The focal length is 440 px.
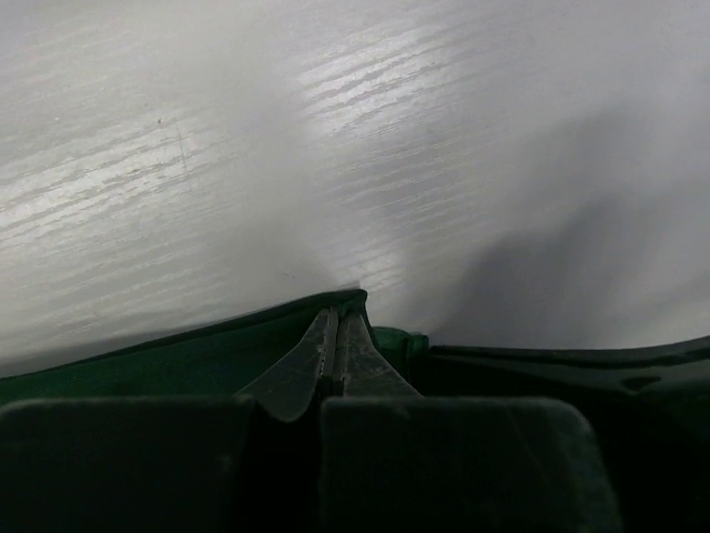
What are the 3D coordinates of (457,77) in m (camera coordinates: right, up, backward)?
(0.032, 0.062, -0.137)

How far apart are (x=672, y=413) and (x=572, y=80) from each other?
0.108m

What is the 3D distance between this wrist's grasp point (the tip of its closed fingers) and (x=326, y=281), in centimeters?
1.4

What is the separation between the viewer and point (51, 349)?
13.8 centimetres

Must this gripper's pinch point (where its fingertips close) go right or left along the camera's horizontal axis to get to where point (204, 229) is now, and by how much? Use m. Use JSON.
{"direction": "left", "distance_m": 0.042}

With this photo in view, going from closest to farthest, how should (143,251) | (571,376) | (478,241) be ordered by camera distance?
(571,376), (143,251), (478,241)

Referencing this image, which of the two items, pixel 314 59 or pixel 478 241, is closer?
pixel 314 59

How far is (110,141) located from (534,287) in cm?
15.2

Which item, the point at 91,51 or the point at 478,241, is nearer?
the point at 91,51

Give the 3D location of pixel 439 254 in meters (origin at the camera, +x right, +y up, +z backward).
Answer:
(0.029, 0.006, -0.155)

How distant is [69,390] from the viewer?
5.56 inches

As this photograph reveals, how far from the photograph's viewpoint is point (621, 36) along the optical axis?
14.3 cm

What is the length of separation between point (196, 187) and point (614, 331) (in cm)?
17.3

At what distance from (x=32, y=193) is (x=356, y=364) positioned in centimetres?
10.6

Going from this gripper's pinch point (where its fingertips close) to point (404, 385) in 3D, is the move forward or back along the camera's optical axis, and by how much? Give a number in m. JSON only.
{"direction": "back", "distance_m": 0.065}

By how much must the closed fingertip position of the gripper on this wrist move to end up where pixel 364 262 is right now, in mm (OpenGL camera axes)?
(8, 20, -1)

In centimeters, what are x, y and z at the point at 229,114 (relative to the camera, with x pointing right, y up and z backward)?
(-3.8, 4.6, -12.7)

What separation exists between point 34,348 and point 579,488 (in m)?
0.160

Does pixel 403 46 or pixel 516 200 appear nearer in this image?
pixel 403 46

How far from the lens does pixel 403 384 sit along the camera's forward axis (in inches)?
3.34

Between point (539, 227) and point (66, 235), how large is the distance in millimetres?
158

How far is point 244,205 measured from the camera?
0.448 feet

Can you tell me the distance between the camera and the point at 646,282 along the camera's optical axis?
178mm

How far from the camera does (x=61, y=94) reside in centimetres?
11.7

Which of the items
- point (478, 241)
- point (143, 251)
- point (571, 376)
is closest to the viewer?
point (571, 376)

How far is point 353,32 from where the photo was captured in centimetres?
12.7

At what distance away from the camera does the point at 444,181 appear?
5.79 inches
